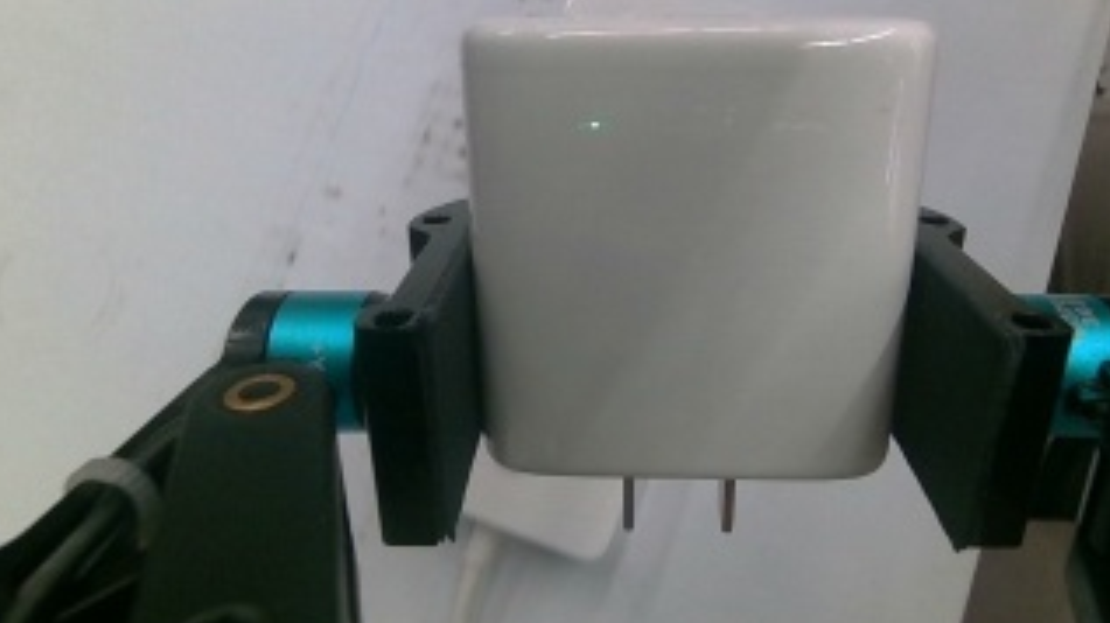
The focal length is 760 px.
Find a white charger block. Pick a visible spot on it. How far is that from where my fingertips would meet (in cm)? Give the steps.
Where the fingertips would meet: pixel (674, 299), depth ≈ 11.4 cm
White charger block: pixel (698, 148), depth ≈ 8.0 cm
Ahead = object depth - fingertip depth = 8.0 - 11.4 = -3.4 cm
Right of the fingertips ≈ 0.0 cm
Down from the fingertips ≈ -1.8 cm
Total distance = sqrt(ahead^2 + right^2 + down^2) = sqrt((-3.4)^2 + 0.0^2 + (-1.8)^2) = 3.8 cm
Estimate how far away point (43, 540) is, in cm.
6.4
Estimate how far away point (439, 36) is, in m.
0.335
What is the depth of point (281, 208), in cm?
32.0
